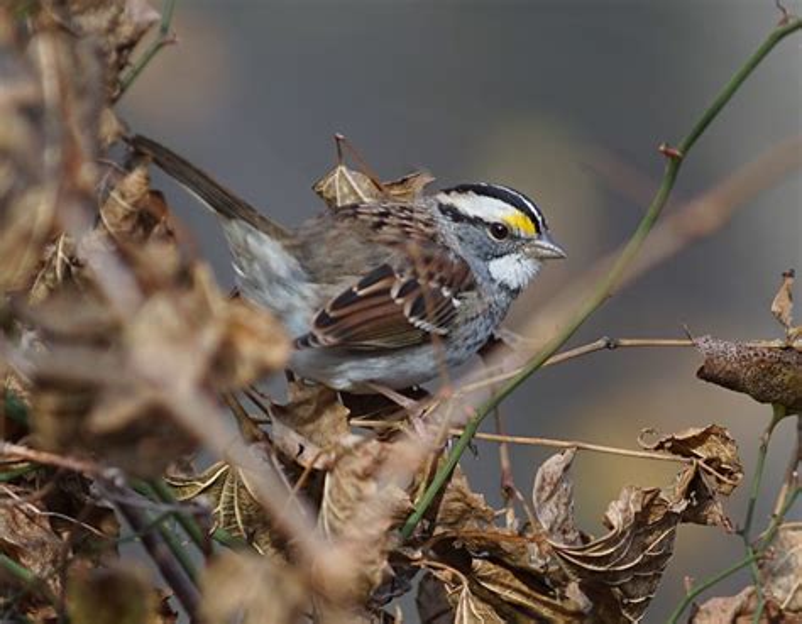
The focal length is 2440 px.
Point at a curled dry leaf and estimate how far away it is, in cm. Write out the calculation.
Position in the image: (638, 521)
Endpoints: (569, 572), (736, 450)
Apparent size = √((736 - 569)² + (572 - 450)²) = 207 px
Physical size ≈ 5.9 cm
Distance from the camera = focal length · physical size / apparent size = 2440 · 5.9 / 207 = 69.5 cm
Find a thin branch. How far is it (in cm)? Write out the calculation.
Position in the image: (577, 354)
Endpoints: (459, 388), (784, 344)
Apparent size = √((784 - 459)² + (388 - 344)²) = 328 px
Physical size ≈ 9.2 cm
Distance from the camera = focal length · physical size / apparent size = 2440 · 9.2 / 328 = 68.4 cm
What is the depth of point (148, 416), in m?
0.49
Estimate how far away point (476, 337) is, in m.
0.97
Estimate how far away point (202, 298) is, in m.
0.50
